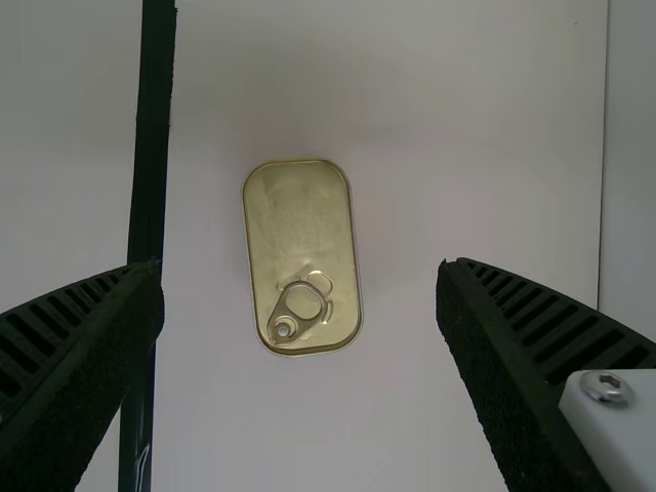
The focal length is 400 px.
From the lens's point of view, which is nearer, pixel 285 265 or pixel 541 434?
pixel 541 434

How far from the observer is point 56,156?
231 mm

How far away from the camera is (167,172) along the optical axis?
0.241 metres

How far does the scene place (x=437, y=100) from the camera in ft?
0.882

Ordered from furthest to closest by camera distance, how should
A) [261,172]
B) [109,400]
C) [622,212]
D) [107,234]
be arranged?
[622,212] → [107,234] → [261,172] → [109,400]

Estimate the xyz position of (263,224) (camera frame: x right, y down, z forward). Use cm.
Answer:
(-3.3, -1.0, 20.4)

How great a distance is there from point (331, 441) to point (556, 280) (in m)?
0.190

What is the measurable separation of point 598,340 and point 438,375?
205 mm

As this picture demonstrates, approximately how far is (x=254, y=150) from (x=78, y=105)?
104 mm

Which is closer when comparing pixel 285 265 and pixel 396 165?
pixel 285 265

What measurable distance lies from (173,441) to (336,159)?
7.82 inches

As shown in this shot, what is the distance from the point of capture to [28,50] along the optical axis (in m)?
0.229

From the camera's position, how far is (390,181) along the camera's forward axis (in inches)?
10.35

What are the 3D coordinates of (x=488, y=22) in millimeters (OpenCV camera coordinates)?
(110, -154, 275)

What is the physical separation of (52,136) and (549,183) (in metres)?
0.320

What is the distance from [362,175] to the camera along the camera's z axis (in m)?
0.260

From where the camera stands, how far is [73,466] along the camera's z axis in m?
0.072

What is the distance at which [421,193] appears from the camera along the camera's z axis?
0.874ft

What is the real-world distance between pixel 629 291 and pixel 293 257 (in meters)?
0.231

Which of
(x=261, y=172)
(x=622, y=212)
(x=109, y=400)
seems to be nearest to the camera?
(x=109, y=400)

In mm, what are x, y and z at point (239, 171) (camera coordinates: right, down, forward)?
(-55, -45, 247)

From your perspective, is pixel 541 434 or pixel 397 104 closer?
pixel 541 434

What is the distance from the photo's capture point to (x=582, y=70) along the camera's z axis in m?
0.287
